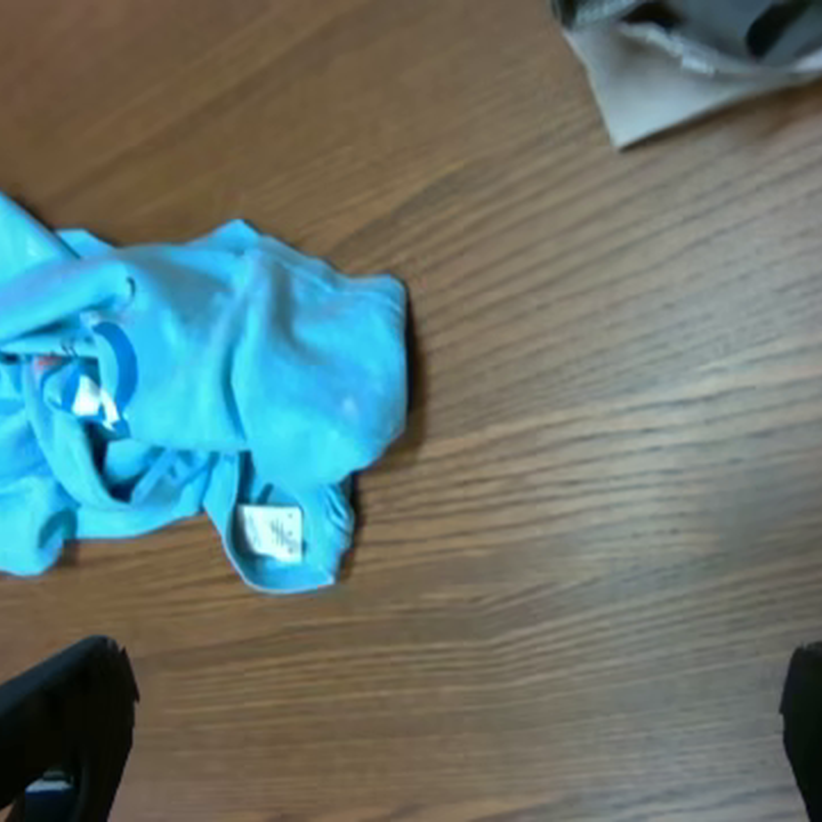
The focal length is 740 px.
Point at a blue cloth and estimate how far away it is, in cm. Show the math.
Pixel: (19, 387)
Edge pixels: (37, 571), (83, 233)
Size in the image = √((83 - 37)² + (571 - 233)²) = 341 px
Actual size ≈ 19.5 cm
Depth = focal length × actual size / size in the image = 740 × 19.5 / 341 = 42.3 cm
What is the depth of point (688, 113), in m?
0.284
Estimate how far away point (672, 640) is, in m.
0.301
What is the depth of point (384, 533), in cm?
35.6
